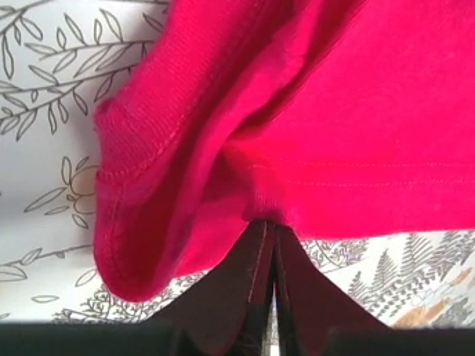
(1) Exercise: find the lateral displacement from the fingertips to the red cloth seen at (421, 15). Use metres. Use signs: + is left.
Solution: -0.039
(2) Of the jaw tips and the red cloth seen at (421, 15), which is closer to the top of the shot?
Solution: The red cloth seen at (421, 15).
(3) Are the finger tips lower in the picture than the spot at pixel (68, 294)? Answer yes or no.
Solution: No.
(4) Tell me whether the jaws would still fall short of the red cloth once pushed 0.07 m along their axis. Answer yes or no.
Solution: No.
